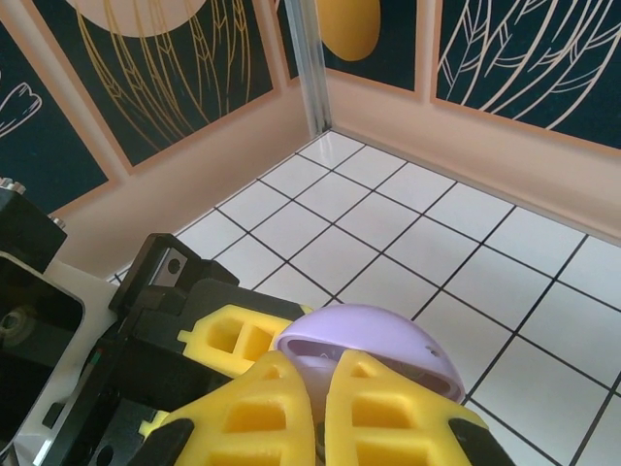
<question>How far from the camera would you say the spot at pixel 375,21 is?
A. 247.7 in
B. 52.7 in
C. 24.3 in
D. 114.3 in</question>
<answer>C</answer>
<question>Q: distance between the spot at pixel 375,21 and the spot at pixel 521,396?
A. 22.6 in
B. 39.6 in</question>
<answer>A</answer>
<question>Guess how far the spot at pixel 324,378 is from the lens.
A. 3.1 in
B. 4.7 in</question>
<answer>A</answer>
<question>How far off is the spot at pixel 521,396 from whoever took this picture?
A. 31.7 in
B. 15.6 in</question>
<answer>B</answer>
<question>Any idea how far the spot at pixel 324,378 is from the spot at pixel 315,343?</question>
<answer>0.5 in</answer>
